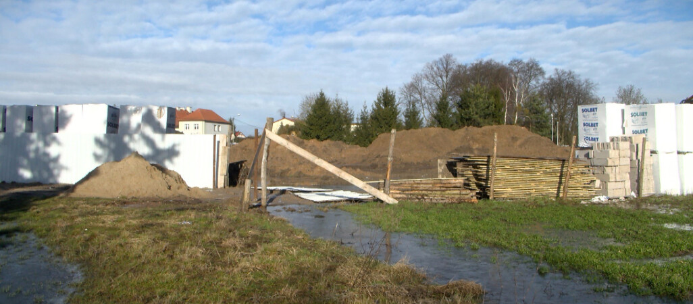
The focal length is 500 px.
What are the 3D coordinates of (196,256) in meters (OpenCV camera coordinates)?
(-2.16, 1.51, 7.18)

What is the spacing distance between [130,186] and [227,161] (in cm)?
434

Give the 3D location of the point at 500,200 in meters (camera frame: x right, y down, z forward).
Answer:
(5.00, 1.56, 16.11)

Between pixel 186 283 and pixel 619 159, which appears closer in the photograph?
pixel 186 283

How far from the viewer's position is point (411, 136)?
133 ft

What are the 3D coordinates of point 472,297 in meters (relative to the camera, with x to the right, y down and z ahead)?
(1.45, 1.68, 5.73)

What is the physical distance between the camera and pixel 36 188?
18.4 meters

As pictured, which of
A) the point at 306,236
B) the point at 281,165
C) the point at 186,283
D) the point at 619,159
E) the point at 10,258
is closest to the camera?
the point at 186,283

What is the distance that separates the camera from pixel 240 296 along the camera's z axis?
552 cm

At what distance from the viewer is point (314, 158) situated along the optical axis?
42.3 feet

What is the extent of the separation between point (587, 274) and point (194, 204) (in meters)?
10.7

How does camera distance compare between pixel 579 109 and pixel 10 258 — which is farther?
pixel 579 109

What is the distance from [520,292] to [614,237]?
472 cm

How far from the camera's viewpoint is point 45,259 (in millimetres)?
7254

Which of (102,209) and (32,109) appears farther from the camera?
(32,109)

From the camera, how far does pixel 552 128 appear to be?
185 feet

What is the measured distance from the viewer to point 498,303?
5637 mm

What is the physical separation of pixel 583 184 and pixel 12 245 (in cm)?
1591

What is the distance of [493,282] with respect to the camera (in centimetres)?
656

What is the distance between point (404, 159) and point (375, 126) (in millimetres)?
11109

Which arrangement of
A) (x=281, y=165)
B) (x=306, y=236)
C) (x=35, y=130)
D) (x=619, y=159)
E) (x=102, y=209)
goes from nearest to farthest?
(x=306, y=236), (x=102, y=209), (x=619, y=159), (x=35, y=130), (x=281, y=165)

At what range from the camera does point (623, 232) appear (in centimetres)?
1005

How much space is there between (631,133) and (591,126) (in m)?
1.74
